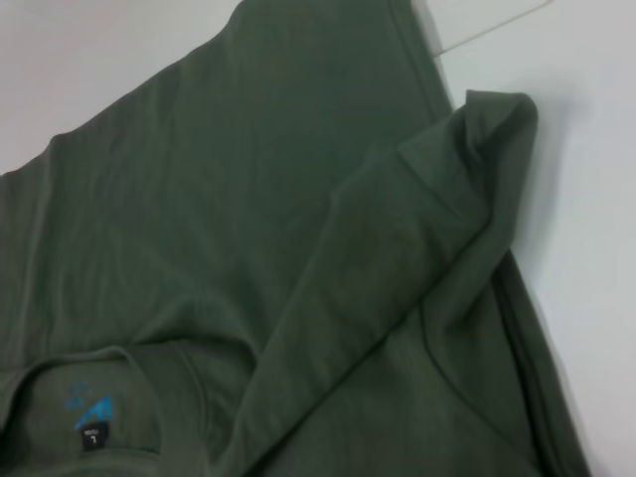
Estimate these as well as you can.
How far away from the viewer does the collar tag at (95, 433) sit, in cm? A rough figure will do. The depth is 32 centimeters.
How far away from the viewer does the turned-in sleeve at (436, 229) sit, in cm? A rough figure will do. The depth is 25 centimeters.
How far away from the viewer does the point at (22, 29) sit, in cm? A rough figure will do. The depth is 72 centimeters.
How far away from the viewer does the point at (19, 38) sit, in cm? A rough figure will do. The depth is 71 centimeters.
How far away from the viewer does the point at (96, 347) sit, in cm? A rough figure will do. The depth is 36 centimeters.
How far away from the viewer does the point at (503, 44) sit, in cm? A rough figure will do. The depth is 29 centimeters.
